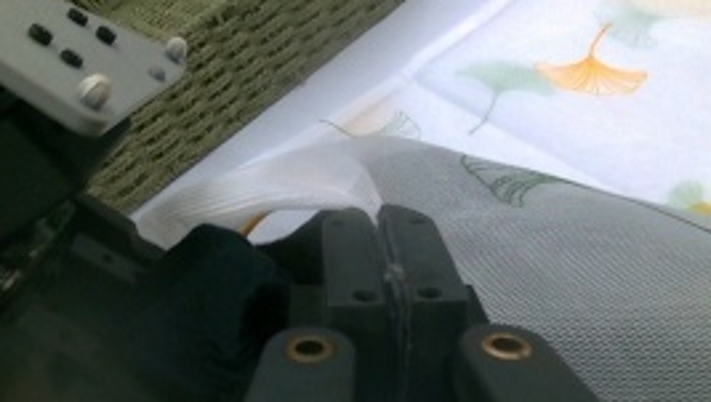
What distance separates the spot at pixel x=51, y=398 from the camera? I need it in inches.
Around 4.6 inches.
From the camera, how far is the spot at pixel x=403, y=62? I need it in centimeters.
Around 36.0 centimeters.
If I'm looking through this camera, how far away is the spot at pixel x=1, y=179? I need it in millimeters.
Around 111 millimeters.
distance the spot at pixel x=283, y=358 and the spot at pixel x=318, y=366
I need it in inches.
Around 0.2 inches.
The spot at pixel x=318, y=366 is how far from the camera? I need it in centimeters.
Around 6.8 centimeters.
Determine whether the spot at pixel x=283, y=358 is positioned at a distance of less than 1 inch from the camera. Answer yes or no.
No.
